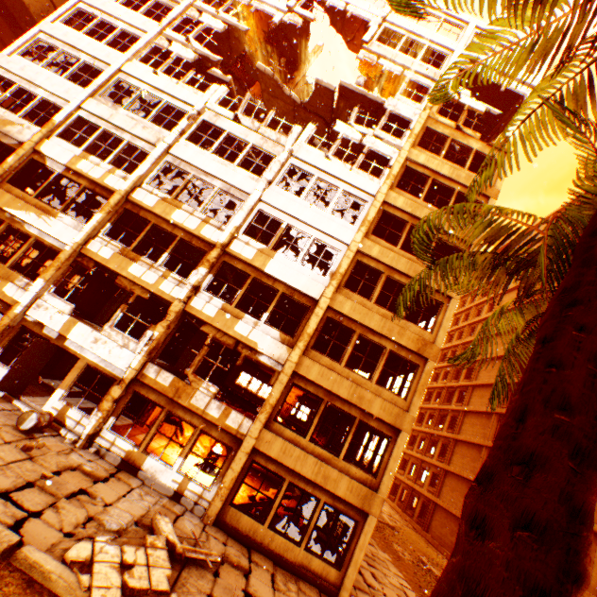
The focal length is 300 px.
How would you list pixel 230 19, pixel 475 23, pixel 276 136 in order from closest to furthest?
pixel 276 136 → pixel 230 19 → pixel 475 23

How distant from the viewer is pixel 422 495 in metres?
31.4

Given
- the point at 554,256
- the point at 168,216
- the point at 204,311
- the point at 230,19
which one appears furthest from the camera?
the point at 230,19

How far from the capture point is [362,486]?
10612mm

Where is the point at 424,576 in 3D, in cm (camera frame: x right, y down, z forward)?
(666, 1469, 1589)

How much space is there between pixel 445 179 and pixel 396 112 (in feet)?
15.3

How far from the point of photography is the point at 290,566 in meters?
9.85

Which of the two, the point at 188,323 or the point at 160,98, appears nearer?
the point at 160,98

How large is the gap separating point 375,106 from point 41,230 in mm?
17422

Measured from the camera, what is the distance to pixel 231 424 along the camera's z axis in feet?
35.7

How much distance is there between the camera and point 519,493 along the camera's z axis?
1051 millimetres

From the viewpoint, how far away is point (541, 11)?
353 centimetres

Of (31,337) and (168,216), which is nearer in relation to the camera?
(168,216)

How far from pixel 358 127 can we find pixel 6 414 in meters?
18.7

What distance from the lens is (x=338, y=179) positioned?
1467 centimetres

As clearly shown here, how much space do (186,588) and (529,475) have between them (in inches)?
341

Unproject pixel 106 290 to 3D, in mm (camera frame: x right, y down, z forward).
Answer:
(-11099, -460, 17490)

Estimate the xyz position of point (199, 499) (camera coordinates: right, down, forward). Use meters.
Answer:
(-3.34, 6.80, 10.22)

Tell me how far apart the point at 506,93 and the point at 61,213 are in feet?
83.9

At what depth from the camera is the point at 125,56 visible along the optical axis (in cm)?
1577

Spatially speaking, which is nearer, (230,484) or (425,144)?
(230,484)

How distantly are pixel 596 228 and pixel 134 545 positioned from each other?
938cm

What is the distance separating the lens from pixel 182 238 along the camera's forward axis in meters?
13.1
